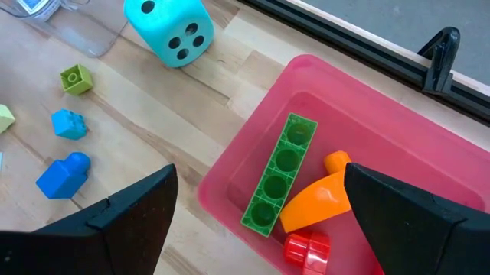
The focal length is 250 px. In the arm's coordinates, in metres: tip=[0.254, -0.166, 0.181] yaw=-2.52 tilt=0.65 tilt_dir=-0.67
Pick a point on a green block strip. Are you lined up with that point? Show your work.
Green block strip: pixel (279, 179)
Going straight down, the gripper lands at: (284, 192)
Error right in the image ≈ -0.005 m
Error up in the image ≈ 0.013 m
Image right, in the arm's axes = (cos(yaw), sin(yaw)) = (cos(-2.52), sin(-2.52)) = (-0.813, -0.582)
Image up, in the arm's axes = (-sin(yaw), cos(yaw)) = (0.582, -0.813)
Move = error right × image right + error up × image up = -0.005 × (-0.813, -0.582) + 0.013 × (0.582, -0.813) = (0.012, -0.008) m
New position = tip + move = (0.254, -0.166) + (0.012, -0.008) = (0.266, -0.174) m
Length of the move = √(0.012² + (-0.008)²) = 0.014 m
Lined up (within 0.02 m)? 0.014 < 0.02, so yes
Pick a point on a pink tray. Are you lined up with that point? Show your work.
Pink tray: pixel (253, 137)
Going straight down, the gripper lands at: (284, 192)
Error right in the image ≈ -0.037 m
Error up in the image ≈ 0.068 m
Image right, in the arm's axes = (cos(yaw), sin(yaw)) = (cos(-2.52), sin(-2.52)) = (-0.813, -0.582)
Image up, in the arm's axes = (-sin(yaw), cos(yaw)) = (0.582, -0.813)
Move = error right × image right + error up × image up = -0.037 × (-0.813, -0.582) + 0.068 × (0.582, -0.813) = (0.070, -0.034) m
New position = tip + move = (0.254, -0.166) + (0.070, -0.034) = (0.324, -0.200) m
Length of the move = √(0.070² + (-0.034)²) = 0.078 m
Lined up (within 0.02 m)? 0.078 ≥ 0.02, so no
